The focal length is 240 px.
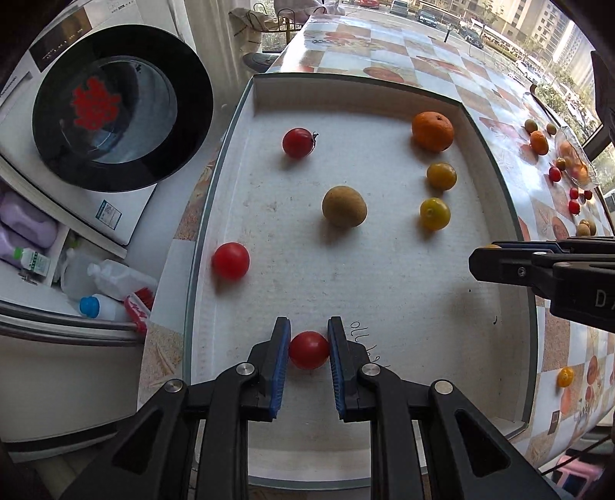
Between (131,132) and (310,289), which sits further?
(131,132)

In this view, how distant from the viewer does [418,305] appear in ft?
0.440

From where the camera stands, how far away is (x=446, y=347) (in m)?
0.126

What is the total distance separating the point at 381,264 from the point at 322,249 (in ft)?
0.124

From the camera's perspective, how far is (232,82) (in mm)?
809

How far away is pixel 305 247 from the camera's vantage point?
144 mm

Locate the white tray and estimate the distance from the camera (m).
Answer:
[246,215], 0.152 m

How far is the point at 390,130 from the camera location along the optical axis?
18.0 centimetres

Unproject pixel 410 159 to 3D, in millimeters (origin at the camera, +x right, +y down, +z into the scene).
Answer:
(83, -86, 170)

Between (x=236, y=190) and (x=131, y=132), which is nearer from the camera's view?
(x=236, y=190)

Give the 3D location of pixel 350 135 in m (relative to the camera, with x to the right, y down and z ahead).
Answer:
(0.034, -0.106, 0.176)

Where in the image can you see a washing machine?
(115, 112)

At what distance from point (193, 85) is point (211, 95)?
0.047 m

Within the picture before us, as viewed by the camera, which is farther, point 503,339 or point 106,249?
point 106,249

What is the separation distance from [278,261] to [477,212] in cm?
16.5

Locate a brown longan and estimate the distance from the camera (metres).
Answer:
[344, 207], 0.129 metres

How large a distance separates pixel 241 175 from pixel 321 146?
0.215ft

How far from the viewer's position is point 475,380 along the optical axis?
11.9 cm

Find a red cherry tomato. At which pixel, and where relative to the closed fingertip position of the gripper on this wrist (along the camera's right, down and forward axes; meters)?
[308, 350], offset (0.000, 0.007, -0.022)

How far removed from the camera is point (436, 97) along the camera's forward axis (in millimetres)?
167

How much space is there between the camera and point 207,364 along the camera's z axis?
4.71 inches
